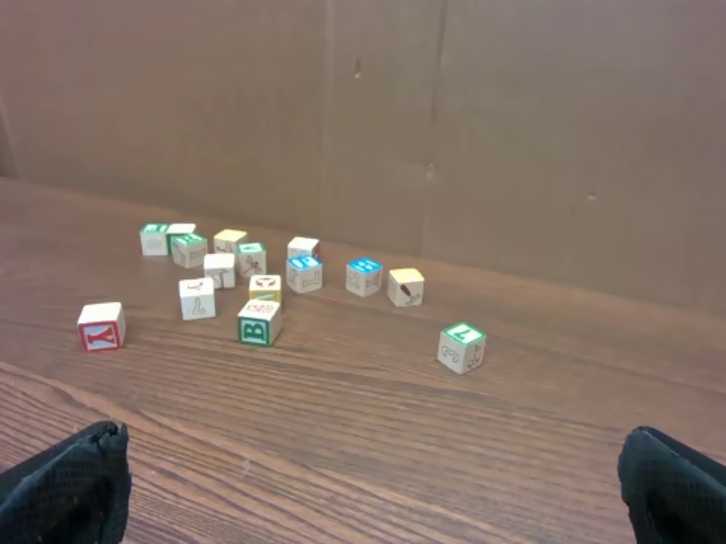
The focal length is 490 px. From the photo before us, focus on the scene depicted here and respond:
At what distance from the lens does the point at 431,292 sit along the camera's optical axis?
1.842 ft

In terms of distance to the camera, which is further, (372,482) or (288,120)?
(288,120)

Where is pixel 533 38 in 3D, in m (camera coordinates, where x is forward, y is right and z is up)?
(0.510, 0.181, 0.248)

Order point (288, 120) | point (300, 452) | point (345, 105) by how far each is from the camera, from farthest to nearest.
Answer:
point (288, 120)
point (345, 105)
point (300, 452)

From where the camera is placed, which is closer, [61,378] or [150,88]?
[61,378]

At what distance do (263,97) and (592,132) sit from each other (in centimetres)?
41.4

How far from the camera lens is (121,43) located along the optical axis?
72.5 cm

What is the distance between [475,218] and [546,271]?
110 mm

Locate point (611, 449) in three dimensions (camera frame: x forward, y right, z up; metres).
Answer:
(0.349, 0.182, -0.130)

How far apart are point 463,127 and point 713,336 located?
354mm

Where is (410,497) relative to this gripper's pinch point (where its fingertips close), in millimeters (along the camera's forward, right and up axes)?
(211, 26, -107)

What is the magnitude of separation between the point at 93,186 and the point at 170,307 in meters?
0.489

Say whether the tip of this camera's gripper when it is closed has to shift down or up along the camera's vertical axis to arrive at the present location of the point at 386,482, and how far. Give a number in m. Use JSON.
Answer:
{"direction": "down", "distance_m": 0.102}

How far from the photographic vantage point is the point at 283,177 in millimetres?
695

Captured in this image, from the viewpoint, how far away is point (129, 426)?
0.352m

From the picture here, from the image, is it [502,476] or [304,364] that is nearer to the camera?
[502,476]

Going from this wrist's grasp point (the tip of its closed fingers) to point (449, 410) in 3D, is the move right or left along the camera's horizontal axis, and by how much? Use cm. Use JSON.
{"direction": "right", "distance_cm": 6.4}

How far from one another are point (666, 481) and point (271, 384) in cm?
35.0

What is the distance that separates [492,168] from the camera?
22.77 inches

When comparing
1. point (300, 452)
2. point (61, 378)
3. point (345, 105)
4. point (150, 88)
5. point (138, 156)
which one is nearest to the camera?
point (300, 452)

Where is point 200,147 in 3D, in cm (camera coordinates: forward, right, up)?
(73.4, -23.9, 18.4)

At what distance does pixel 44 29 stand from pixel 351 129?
1.765ft

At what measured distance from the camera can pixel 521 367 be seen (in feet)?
1.430

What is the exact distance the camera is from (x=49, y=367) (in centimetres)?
40.9

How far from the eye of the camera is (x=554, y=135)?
538mm

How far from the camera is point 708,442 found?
35.9cm

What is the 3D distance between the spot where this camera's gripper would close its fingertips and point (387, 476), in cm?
24.7
